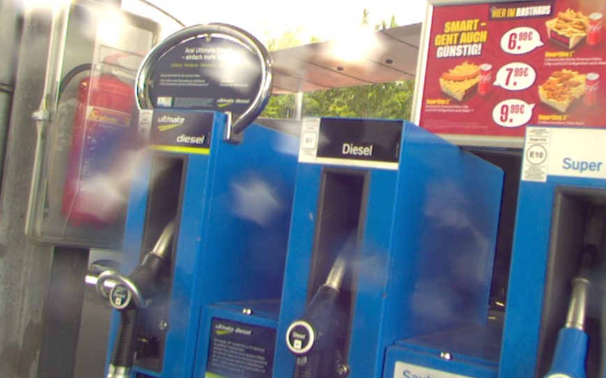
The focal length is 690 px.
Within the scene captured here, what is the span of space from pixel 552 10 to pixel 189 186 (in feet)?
2.68

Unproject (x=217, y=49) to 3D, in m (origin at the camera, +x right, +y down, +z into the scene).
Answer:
(-0.17, -0.27, 1.39)

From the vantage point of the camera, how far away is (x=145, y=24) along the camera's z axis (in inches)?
77.0

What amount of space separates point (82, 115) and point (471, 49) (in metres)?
1.05

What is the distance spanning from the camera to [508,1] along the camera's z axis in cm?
126

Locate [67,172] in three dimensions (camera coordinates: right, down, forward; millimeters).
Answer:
(-601, -40, 1765)

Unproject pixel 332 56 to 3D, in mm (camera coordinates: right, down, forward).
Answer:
(589, -2548, 13816)

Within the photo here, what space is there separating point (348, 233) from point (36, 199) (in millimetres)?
827

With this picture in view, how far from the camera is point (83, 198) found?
1.74 meters

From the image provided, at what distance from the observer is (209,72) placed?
1.49 m

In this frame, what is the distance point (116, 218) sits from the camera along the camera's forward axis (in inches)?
73.4

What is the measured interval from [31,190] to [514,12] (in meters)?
1.21

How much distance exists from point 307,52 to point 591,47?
12.8m

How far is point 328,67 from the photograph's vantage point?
585 inches

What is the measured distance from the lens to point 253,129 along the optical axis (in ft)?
4.59

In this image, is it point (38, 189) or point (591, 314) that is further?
point (591, 314)

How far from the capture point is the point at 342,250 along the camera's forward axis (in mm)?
1821

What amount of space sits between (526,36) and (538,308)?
4.06 ft

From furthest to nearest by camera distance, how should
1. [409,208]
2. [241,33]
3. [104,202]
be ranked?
[104,202], [241,33], [409,208]

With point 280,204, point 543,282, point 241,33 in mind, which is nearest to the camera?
point 241,33

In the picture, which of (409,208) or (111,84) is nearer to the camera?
(409,208)

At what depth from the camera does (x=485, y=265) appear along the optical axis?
5.25 ft
